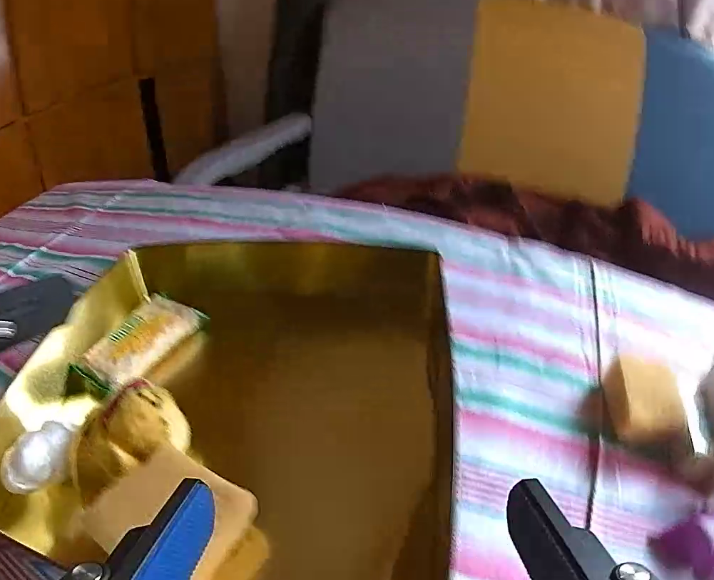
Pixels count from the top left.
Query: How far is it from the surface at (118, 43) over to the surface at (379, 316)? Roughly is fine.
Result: 1.12 m
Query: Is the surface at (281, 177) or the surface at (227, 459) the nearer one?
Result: the surface at (227, 459)
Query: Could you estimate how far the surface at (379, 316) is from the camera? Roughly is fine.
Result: 0.35 m
